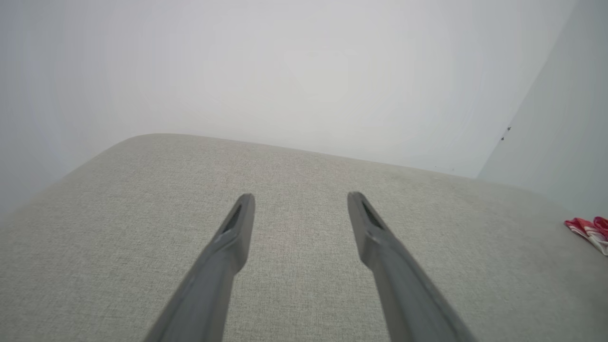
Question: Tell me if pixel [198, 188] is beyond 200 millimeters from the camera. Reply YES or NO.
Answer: YES

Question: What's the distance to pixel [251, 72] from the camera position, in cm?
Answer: Approx. 63.1 centimeters

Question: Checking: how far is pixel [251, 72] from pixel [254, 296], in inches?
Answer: Approx. 21.9 inches

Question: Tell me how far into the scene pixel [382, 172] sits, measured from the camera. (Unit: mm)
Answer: Approx. 489 millimeters

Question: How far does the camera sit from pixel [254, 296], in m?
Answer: Approx. 0.221 meters

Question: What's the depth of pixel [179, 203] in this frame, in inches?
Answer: Approx. 12.3 inches

